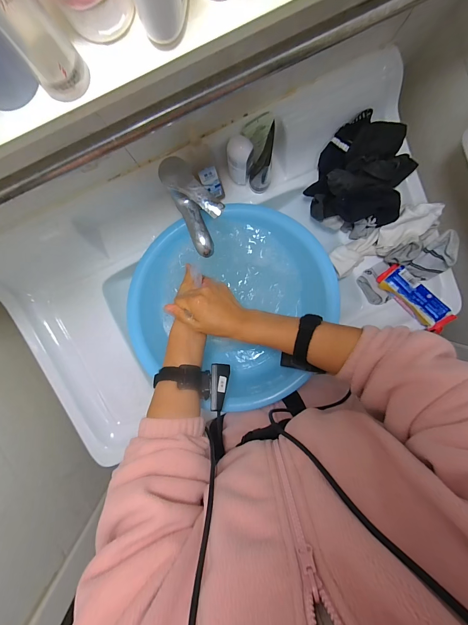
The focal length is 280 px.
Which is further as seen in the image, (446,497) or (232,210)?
(232,210)

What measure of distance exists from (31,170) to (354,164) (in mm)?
455

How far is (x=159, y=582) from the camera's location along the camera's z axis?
21.8 cm

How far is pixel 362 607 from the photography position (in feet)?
0.538

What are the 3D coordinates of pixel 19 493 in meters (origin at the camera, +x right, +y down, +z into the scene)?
(-0.389, 0.328, 0.507)

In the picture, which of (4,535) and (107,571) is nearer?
(107,571)

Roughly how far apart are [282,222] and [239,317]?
0.743 feet

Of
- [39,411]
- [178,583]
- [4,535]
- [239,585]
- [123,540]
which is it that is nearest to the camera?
[239,585]

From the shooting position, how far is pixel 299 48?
0.234m

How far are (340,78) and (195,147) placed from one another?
0.267 metres

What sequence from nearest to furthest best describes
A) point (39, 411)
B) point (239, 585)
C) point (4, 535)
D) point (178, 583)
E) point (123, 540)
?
point (239, 585), point (178, 583), point (123, 540), point (4, 535), point (39, 411)

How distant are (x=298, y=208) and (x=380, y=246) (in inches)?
7.07

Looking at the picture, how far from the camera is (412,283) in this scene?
0.530 metres

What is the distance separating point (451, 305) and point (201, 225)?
500 mm

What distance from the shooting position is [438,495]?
190 mm

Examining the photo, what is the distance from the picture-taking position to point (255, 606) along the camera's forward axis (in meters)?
0.176

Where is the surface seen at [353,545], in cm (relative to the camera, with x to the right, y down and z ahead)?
(7.8, 15.1, 18.2)

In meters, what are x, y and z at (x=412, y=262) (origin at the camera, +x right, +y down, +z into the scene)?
(0.326, -0.091, 0.512)

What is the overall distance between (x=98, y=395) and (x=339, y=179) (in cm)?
61.0

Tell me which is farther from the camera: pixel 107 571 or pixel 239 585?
pixel 107 571

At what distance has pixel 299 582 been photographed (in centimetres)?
18.3

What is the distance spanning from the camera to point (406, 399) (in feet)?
0.886

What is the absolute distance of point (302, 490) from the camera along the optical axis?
0.243 m
